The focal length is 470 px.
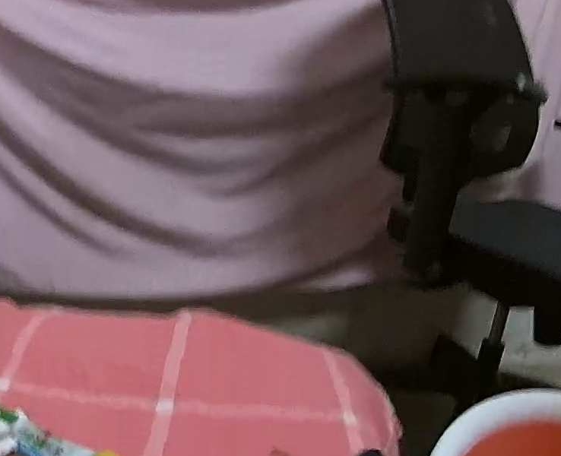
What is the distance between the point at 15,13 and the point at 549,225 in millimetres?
1097

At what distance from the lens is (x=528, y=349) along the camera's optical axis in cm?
119.2

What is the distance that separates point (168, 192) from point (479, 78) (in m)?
0.67

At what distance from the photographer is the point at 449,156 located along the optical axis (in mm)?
566

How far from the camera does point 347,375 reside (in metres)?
0.30

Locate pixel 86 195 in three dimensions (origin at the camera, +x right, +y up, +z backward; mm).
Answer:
(-408, 79, -938)

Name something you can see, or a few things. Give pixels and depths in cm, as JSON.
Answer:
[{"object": "black office chair", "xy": [556, 253], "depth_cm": 55.5}, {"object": "pink sheet", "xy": [175, 74], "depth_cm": 89.4}]

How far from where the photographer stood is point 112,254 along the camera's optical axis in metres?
0.97

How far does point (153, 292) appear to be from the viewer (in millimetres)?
1000

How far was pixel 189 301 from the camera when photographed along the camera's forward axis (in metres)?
1.06

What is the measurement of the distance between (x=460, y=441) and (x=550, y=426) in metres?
0.10

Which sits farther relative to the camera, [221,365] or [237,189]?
[237,189]

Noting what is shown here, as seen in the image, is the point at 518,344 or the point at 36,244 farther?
the point at 518,344

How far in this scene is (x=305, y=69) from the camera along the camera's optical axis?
923 millimetres

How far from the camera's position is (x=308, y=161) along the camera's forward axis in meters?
0.99

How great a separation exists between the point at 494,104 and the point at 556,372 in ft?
3.26

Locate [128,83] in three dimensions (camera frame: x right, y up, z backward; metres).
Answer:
(-0.289, 0.303, -0.880)

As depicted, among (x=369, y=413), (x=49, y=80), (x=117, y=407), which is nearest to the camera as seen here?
(x=117, y=407)
